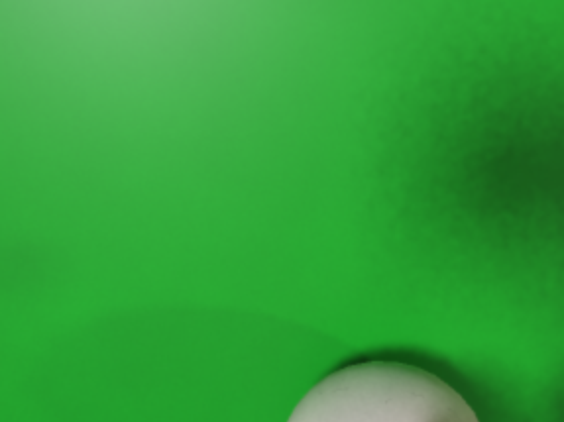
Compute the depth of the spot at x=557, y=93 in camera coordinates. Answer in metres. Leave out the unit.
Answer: 0.138
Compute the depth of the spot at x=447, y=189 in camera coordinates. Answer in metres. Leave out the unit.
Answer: 0.143
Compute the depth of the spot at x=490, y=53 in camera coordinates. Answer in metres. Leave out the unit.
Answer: 0.137
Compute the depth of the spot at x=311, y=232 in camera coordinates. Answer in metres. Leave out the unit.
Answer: 0.146
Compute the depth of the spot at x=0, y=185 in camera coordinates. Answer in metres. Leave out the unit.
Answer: 0.147
